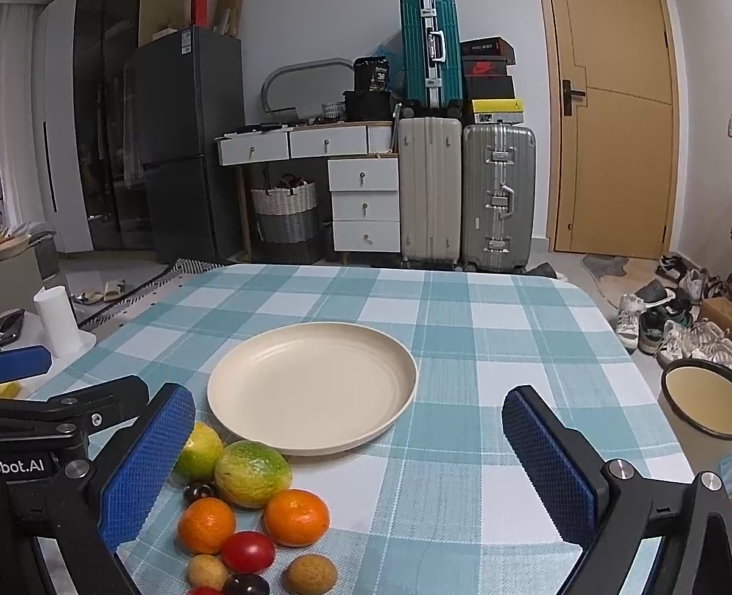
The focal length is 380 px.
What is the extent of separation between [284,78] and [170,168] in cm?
89.9

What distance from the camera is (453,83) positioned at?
154.1 centimetres

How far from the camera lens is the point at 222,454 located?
23.2 centimetres

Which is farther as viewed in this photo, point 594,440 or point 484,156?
point 484,156

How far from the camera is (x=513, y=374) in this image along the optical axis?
1.217ft

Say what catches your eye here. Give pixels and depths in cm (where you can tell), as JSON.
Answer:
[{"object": "round bin", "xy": [708, 403]}, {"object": "cream plate", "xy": [312, 388], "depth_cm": 36.1}]

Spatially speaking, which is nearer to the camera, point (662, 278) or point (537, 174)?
point (662, 278)

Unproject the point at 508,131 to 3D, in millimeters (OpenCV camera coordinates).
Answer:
(655, -749, 1501)

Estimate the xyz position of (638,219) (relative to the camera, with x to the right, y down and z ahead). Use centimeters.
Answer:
(178.1, -48.6, 192.7)

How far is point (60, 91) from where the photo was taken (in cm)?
189.7

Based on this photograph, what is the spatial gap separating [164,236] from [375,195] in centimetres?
139.4

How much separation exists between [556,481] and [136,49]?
2695 millimetres

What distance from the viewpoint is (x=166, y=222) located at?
2.101 m

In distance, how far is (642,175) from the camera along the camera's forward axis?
5.934 ft

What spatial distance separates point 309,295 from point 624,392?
1.493ft

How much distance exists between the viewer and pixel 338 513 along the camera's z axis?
9.10 inches

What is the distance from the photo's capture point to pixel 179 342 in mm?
452

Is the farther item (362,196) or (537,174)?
(537,174)
